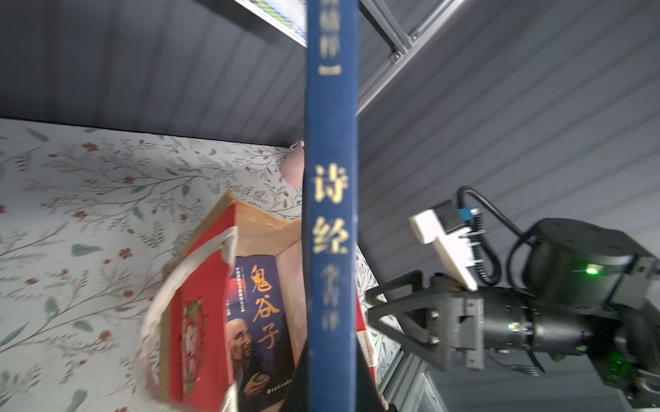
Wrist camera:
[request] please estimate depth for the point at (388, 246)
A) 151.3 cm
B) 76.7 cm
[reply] B
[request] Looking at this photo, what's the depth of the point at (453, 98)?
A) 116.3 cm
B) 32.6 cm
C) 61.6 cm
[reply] C
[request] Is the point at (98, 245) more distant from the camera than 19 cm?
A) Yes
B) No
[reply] A
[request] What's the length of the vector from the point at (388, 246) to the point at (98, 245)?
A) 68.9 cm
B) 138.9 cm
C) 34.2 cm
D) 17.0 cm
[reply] A
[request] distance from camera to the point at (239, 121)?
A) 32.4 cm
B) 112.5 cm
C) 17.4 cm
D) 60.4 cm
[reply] D
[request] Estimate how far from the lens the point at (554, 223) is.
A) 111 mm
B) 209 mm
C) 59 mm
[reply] B
